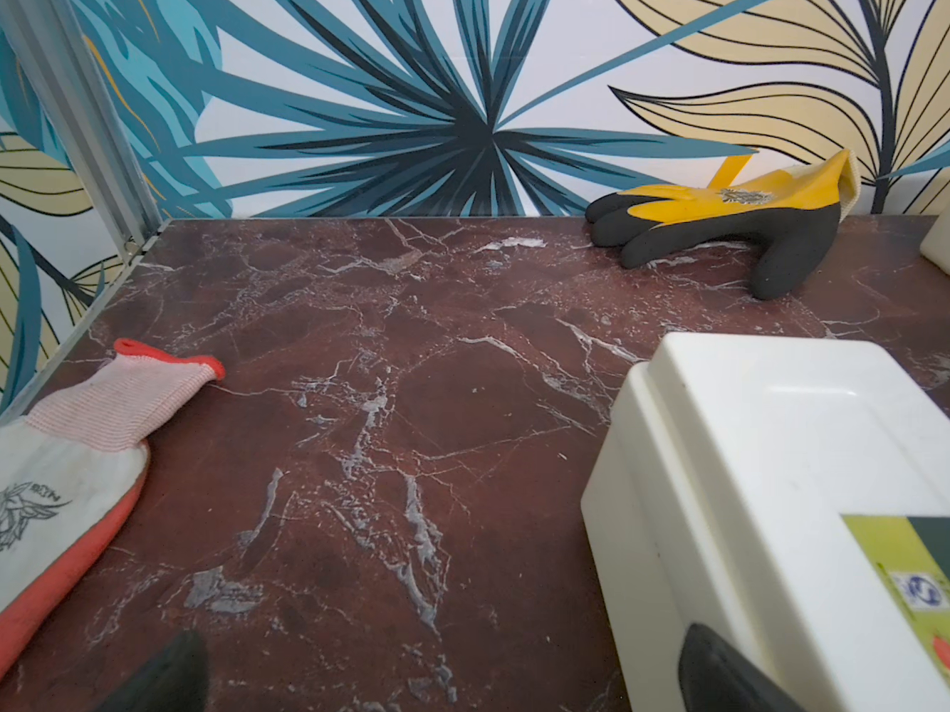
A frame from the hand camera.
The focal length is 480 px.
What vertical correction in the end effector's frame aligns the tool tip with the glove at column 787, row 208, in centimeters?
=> 3.5 cm up
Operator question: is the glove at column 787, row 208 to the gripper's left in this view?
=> no
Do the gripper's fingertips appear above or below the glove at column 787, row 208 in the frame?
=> below
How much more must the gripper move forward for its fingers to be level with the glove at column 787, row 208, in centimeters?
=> 28.3 cm
